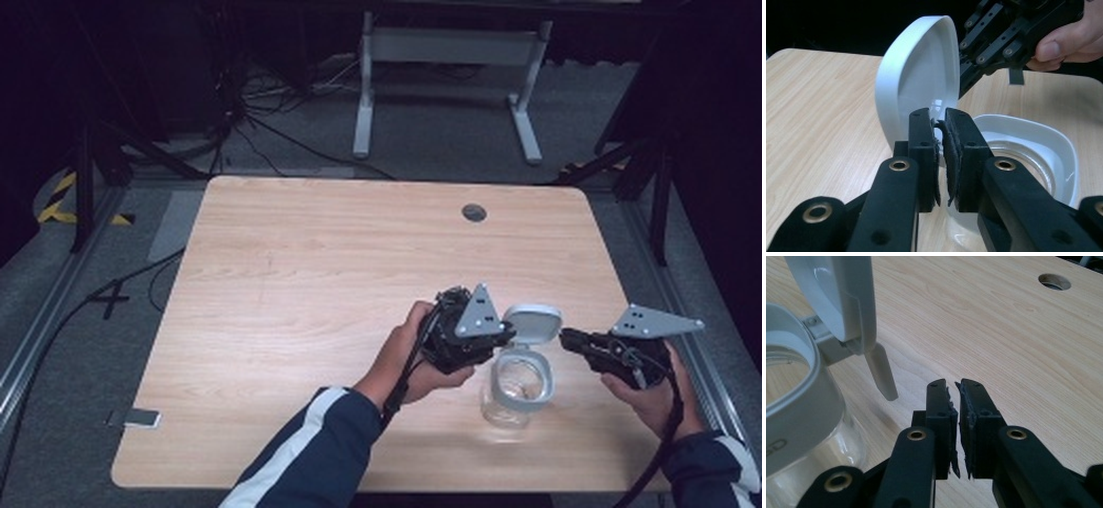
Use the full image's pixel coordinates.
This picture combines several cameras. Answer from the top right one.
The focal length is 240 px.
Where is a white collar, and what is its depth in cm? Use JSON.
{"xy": [1039, 137], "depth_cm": 28.6}
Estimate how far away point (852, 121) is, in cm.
34.1
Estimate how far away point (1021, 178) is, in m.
0.07
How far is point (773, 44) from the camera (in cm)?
108.7
